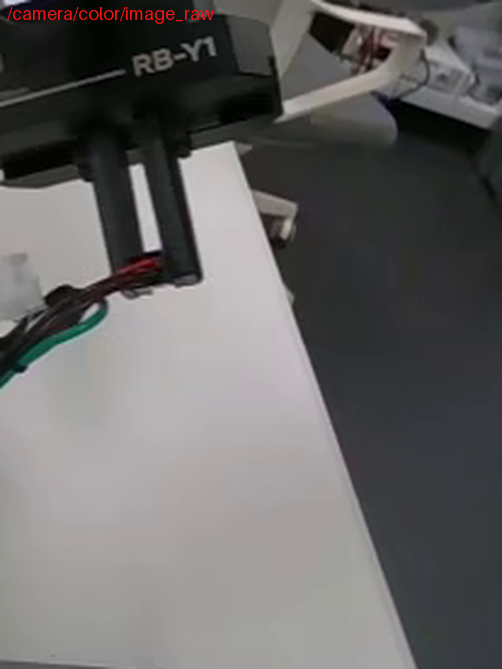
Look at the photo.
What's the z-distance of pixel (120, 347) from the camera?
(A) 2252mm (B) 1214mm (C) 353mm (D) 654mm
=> (D) 654mm
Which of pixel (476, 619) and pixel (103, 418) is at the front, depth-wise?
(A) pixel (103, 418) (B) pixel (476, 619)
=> (A) pixel (103, 418)
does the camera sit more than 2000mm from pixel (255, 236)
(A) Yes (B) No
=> (B) No
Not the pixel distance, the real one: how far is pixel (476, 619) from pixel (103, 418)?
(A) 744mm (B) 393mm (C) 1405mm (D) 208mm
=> (C) 1405mm
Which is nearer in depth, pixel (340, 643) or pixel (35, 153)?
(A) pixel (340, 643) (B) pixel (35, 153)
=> (B) pixel (35, 153)
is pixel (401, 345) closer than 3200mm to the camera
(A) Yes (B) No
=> (A) Yes
